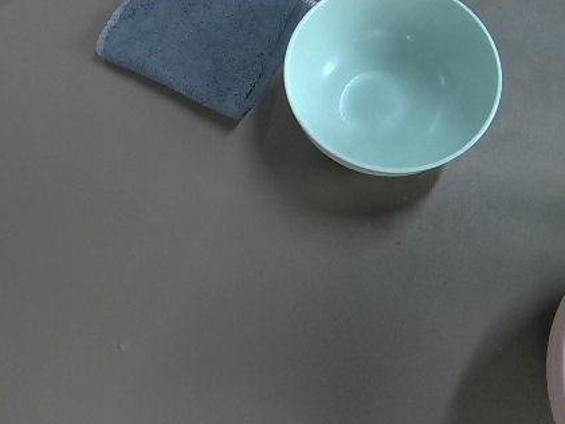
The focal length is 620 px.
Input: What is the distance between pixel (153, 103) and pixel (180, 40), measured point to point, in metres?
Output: about 0.051 m
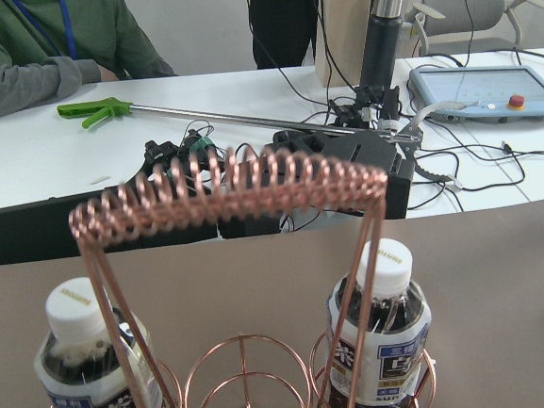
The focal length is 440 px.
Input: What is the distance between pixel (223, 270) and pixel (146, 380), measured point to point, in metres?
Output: about 0.263 m
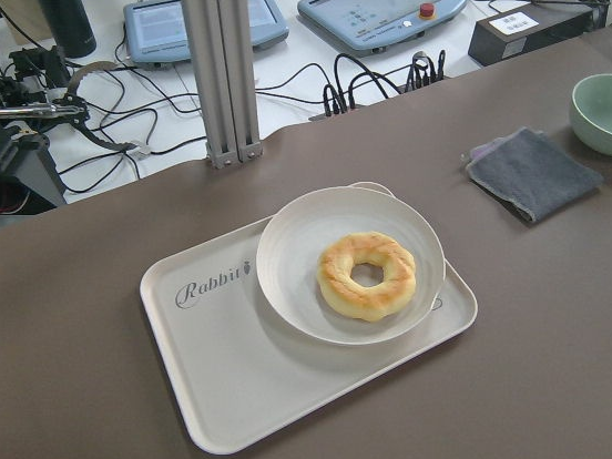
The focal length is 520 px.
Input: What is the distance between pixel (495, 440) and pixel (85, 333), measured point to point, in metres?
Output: about 0.405 m
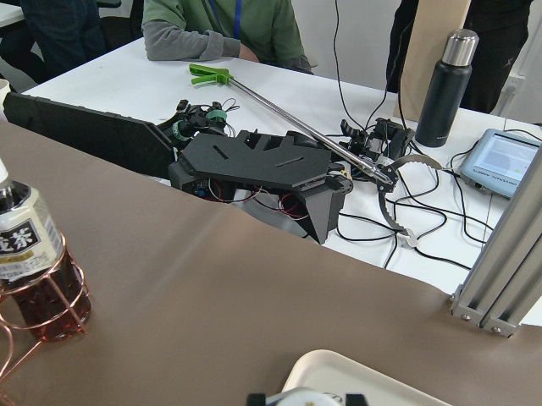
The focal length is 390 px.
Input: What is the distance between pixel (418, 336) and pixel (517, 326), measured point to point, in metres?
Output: about 0.103 m
